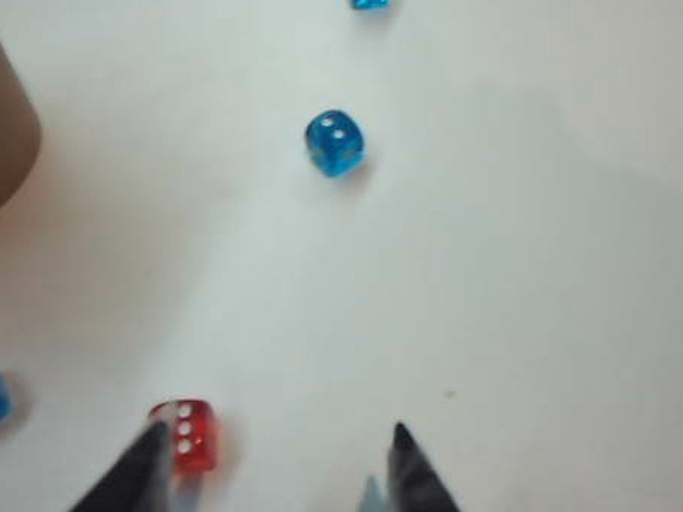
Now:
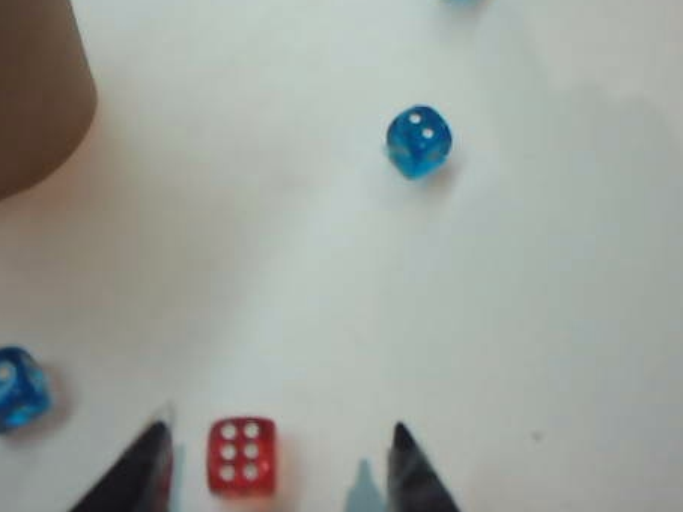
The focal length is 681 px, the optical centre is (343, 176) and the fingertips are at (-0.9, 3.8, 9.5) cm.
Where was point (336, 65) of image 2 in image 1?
[257, 79]
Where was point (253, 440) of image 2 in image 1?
[186, 419]
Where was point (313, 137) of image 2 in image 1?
[240, 147]
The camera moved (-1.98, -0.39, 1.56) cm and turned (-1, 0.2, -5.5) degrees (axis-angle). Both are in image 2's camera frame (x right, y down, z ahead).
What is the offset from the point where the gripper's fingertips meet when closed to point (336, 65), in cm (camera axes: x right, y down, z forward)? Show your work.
Same point in image 1: (257, 79)
Lens distortion: small
Without the rotation = (257, 79) rotated by (1, -0.2, 5.5) degrees = (265, 59)
Parallax in x = 265 − 336 = -71 px
Pixels from centre = 265 − 343 = -78 px
Depth = (focal length × move right − pixels from centre × move ahead) ÷ parallax = (681 × (-1.98) − (-78) × 1.56) ÷ (-71) = (-1348.38 − (-121.68)) ÷ (-71) = -1226.7 ÷ (-71) = 17.3 cm
Right of the camera = (x − centre x) × depth ÷ focal length = (336 − 343) × 17.3 ÷ 681 = -0.2 cm
Down from the camera = (y − centre y) × depth ÷ focal length = (65 − 176) × 17.3 ÷ 681 = -2.8 cm
Offset = (right, down, depth) − fingertips = (-0.2, -2.8, 17.3) − (-0.9, 3.8, 9.5) = (0.7, -6.6, 7.8) cm
Would closing now pinch that exact spot? no
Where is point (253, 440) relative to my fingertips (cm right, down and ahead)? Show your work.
Same point in image 1: (186, 419)
Lens distortion: small
Without the rotation = (186, 419) rotated by (1, -0.2, 5.5) degrees = (163, 390)
Parallax in x = 163 − 253 = -90 px
Pixels from centre = 163 − 343 = -180 px
Depth = (focal length × move right − pixels from centre × move ahead) ÷ parallax = (681 × (-1.98) − (-180) × 1.56) ÷ (-90) = (-1348.38 − (-280.8)) ÷ (-90) = -1067.58 ÷ (-90) = 11.9 cm
Right of the camera = (x − centre x) × depth ÷ focal length = (253 − 343) × 11.9 ÷ 681 = -1.6 cm
Down from the camera = (y − centre y) × depth ÷ focal length = (440 − 176) × 11.9 ÷ 681 = 4.6 cm
Offset = (right, down, depth) − fingertips = (-1.6, 4.6, 11.9) − (-0.9, 3.8, 9.5) = (-0.7, 0.8, 2.4) cm
Would closing now pinch that exact spot? no
